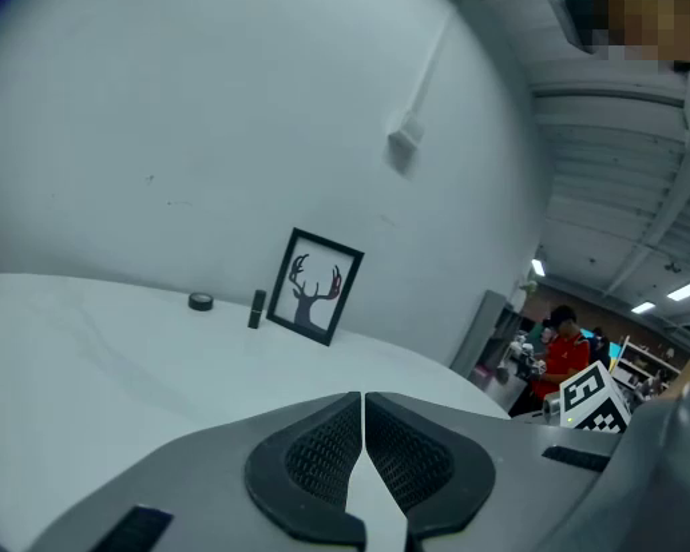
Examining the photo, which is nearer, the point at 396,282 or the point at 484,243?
the point at 396,282

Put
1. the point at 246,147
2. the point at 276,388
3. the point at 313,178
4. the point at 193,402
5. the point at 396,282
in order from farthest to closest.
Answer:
the point at 396,282
the point at 313,178
the point at 246,147
the point at 276,388
the point at 193,402

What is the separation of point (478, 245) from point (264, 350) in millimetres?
1031

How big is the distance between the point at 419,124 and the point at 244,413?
2.460 feet

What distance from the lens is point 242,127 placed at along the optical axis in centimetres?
35.6

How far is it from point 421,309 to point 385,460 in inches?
31.26

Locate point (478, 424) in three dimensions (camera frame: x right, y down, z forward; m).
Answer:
(0.053, 0.059, 0.058)

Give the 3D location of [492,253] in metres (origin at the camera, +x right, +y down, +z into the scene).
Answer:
(0.850, -0.146, 1.004)

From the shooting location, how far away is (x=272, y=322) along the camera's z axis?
41.4 centimetres

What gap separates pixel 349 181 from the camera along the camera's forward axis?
0.51m

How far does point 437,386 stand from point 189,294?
577 millimetres

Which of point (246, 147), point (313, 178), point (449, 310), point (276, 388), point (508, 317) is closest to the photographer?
point (276, 388)

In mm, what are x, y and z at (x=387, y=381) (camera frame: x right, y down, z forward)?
(79, 200, 346)

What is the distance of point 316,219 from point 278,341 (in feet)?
0.98

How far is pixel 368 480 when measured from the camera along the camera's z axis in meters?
0.15

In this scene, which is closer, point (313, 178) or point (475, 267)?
point (313, 178)

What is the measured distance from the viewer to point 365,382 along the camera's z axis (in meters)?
0.32

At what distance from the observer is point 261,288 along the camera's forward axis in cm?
47.1

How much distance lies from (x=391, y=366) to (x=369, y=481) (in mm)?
268

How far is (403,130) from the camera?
18.96 inches

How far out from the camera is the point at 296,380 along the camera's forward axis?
275 mm

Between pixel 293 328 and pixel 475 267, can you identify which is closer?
pixel 293 328

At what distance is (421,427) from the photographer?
6.2 centimetres
